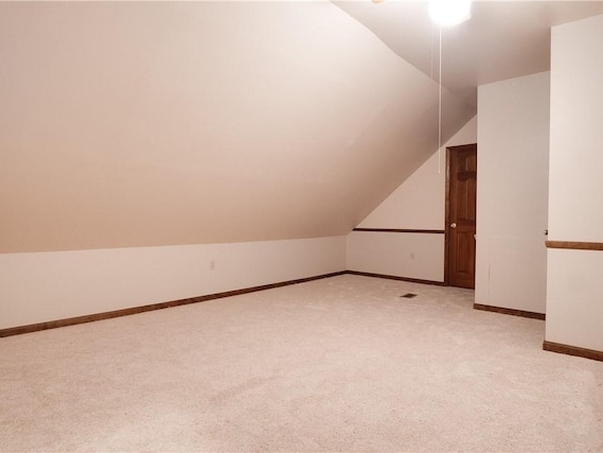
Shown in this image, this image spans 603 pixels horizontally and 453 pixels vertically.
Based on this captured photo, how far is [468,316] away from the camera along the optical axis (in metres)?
4.05

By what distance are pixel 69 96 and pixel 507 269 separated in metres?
4.34

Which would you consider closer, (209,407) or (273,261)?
(209,407)

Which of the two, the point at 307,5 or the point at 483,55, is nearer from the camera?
the point at 307,5

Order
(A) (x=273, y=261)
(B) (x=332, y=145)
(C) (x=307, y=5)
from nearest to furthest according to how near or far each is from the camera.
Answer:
(C) (x=307, y=5) → (B) (x=332, y=145) → (A) (x=273, y=261)

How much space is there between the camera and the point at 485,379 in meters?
2.48

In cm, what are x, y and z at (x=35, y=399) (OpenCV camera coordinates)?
(-150, 97, 213)

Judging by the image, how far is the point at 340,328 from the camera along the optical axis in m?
3.57

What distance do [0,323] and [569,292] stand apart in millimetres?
4687

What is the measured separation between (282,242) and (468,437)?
13.9ft

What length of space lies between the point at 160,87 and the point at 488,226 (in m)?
3.61

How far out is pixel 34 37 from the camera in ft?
6.83

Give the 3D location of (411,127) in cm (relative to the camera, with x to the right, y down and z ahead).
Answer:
(140, -125, 496)

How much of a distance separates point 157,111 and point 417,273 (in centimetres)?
462

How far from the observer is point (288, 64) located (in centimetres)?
310

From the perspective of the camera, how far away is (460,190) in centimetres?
556

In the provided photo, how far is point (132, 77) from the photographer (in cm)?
255

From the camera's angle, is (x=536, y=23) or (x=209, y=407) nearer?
(x=209, y=407)

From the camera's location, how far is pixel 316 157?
4436 mm

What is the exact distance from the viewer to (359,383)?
239 centimetres

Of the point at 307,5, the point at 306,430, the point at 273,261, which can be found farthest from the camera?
the point at 273,261

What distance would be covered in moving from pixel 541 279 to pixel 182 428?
3792 mm

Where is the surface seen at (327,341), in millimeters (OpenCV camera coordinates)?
(218, 949, 3206)
